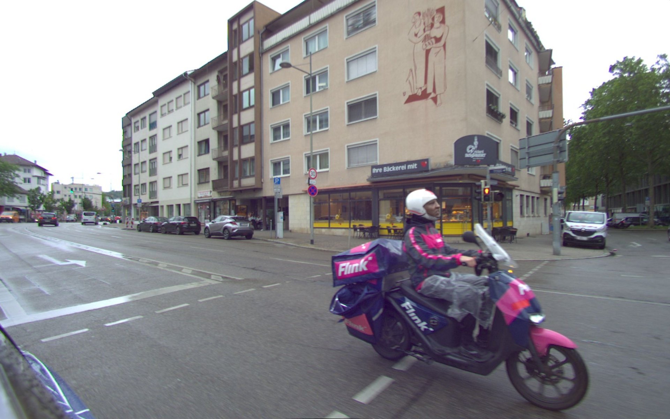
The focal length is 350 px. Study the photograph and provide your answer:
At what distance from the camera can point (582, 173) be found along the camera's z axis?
243 ft

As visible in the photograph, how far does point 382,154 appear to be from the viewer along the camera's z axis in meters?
20.9

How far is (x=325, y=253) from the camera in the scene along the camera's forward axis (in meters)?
14.4

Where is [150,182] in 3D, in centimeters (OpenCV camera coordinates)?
(-2346, -326, 4548)

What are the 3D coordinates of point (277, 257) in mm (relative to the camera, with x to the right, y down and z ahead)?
(-1849, 1707, 12342)

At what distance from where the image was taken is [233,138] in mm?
31565

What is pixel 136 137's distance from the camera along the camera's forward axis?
161 feet

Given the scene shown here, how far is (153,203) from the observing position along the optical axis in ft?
147

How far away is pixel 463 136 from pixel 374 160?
617cm

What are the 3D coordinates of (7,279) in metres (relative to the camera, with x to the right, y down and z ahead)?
(-7.52, 1.62, 8.13)

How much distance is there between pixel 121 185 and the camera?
52783 millimetres

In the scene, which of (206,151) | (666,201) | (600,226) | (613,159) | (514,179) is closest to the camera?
(600,226)

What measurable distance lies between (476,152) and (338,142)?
9546 mm

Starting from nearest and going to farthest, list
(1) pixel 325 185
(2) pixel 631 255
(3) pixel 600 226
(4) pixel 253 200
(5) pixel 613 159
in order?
(2) pixel 631 255, (3) pixel 600 226, (1) pixel 325 185, (4) pixel 253 200, (5) pixel 613 159

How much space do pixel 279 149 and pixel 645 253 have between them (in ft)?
73.8

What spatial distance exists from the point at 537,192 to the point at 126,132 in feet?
176

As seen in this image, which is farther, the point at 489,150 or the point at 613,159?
the point at 613,159

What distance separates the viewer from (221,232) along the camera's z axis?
22241 mm

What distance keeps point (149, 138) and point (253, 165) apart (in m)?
23.6

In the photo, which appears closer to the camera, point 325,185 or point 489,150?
point 489,150

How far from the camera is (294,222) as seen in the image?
26376 mm

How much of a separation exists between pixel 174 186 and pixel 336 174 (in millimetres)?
24847

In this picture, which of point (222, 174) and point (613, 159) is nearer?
point (222, 174)
